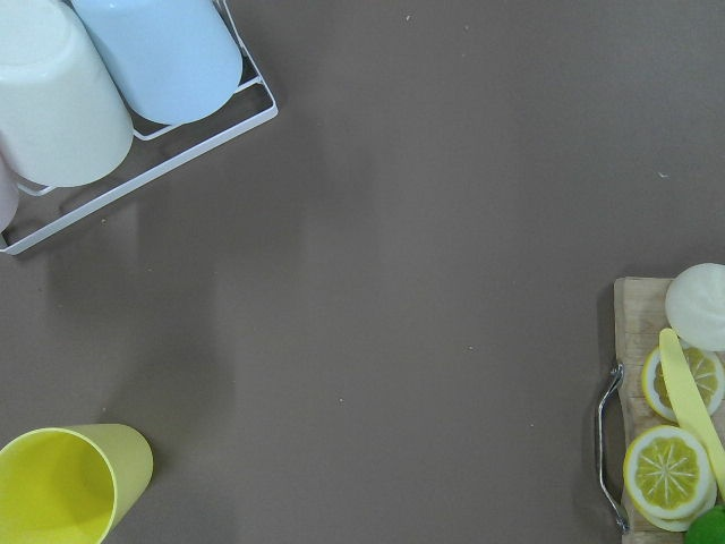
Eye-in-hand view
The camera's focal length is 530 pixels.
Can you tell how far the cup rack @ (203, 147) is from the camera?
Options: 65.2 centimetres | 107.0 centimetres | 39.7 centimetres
39.7 centimetres
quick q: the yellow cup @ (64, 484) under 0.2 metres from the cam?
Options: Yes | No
No
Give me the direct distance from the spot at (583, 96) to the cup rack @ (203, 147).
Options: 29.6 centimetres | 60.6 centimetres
29.6 centimetres
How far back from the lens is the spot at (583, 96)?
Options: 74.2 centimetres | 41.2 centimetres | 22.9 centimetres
41.2 centimetres
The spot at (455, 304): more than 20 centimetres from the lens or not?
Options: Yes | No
Yes
